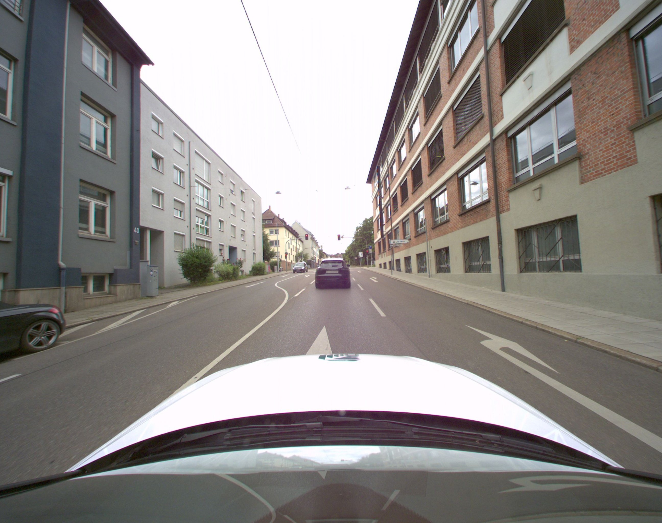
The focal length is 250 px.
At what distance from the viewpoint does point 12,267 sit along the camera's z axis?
26.1 feet

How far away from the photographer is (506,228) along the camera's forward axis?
31.3ft

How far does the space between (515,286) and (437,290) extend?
2.91m

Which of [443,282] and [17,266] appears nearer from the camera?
[17,266]

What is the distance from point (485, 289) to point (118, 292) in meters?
16.4

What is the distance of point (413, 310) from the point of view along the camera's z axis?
730 cm

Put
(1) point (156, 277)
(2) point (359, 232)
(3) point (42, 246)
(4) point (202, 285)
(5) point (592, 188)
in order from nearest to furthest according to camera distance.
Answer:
1. (5) point (592, 188)
2. (3) point (42, 246)
3. (1) point (156, 277)
4. (4) point (202, 285)
5. (2) point (359, 232)

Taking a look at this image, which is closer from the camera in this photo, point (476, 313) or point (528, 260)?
point (476, 313)

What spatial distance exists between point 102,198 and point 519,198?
62.1 feet

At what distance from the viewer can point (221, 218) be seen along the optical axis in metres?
27.8

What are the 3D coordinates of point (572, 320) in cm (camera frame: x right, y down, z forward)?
(521, 132, 545)

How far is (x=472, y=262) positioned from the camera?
40.3 feet

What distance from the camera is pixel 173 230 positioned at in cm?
1964

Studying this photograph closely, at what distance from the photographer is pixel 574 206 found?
22.2 feet

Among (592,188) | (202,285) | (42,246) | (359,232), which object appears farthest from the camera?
(359,232)

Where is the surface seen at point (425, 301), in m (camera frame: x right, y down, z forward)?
(3.21, 1.46, 8.80)

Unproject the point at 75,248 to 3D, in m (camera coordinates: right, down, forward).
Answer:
(-10.39, -0.44, 9.88)

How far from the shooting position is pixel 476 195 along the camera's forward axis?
14.1 meters

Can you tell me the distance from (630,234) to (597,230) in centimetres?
73

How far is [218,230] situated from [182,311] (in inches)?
787

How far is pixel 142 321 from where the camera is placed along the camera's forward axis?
7695 mm

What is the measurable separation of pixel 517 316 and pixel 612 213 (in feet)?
10.5

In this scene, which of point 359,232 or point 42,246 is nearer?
point 42,246
